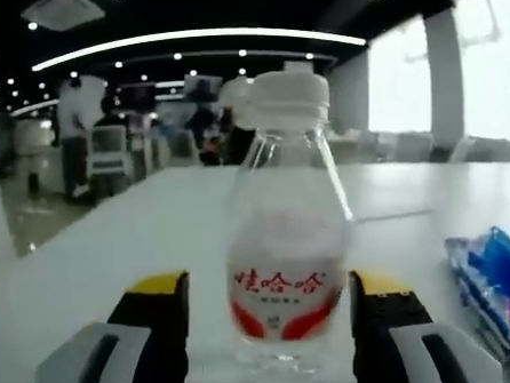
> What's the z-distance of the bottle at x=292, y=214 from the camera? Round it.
8 centimetres
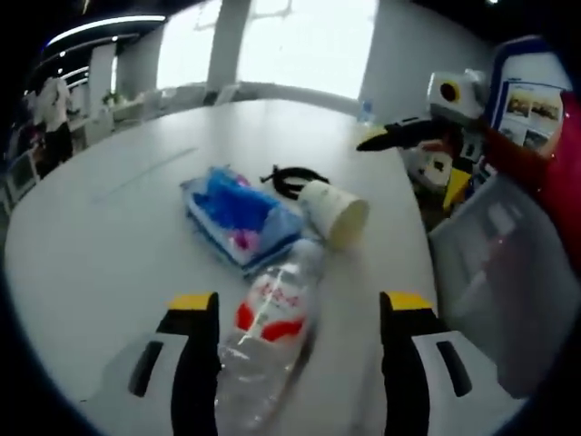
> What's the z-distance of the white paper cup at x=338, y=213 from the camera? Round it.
21 centimetres
